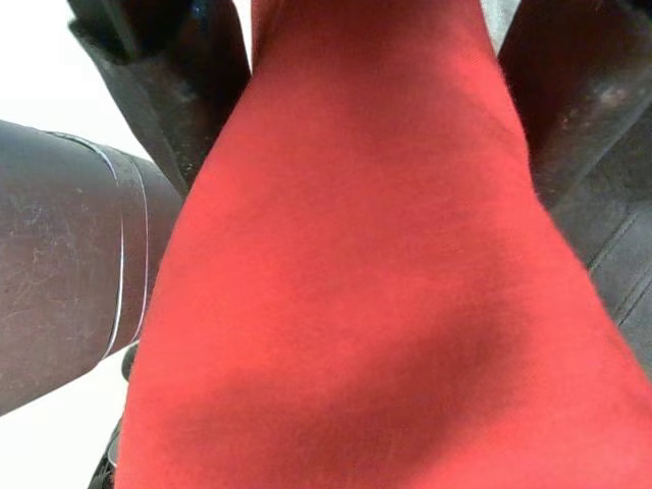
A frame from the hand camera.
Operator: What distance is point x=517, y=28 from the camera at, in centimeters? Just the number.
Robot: 6.4
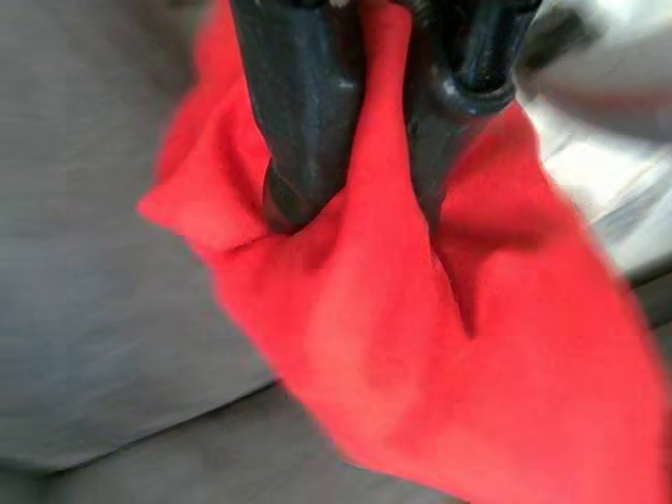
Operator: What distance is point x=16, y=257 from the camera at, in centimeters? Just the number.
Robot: 34.6
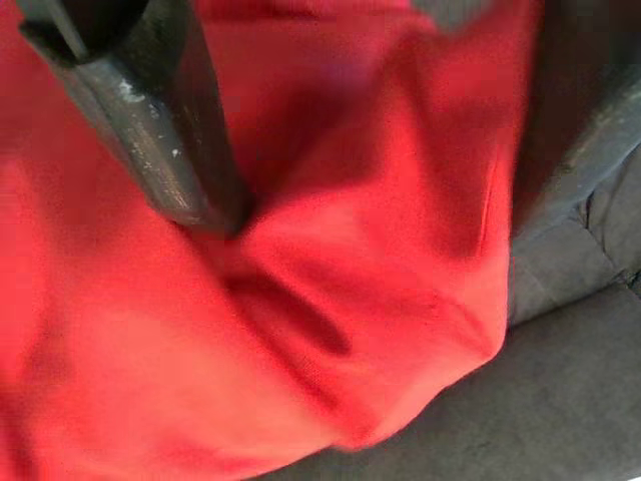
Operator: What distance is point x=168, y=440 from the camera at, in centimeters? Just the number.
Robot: 10.2
